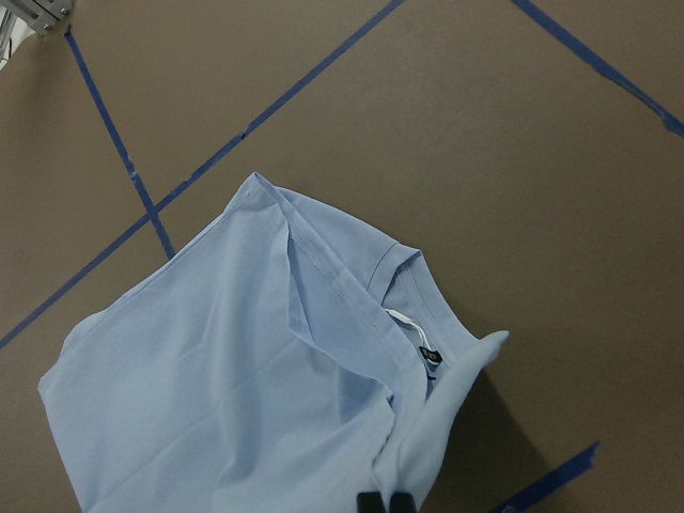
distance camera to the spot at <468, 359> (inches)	11
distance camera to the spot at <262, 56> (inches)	20
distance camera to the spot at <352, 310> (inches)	16
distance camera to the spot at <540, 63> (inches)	16
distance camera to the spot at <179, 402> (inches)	17
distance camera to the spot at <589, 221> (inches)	14
